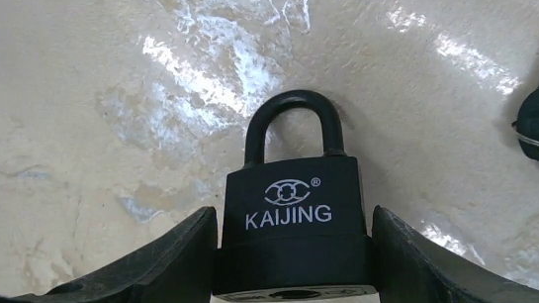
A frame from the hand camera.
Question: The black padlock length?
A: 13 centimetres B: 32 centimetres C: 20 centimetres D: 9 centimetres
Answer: D

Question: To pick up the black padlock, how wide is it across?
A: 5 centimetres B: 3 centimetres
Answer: A

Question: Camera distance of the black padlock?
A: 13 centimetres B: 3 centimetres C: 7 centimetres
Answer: A

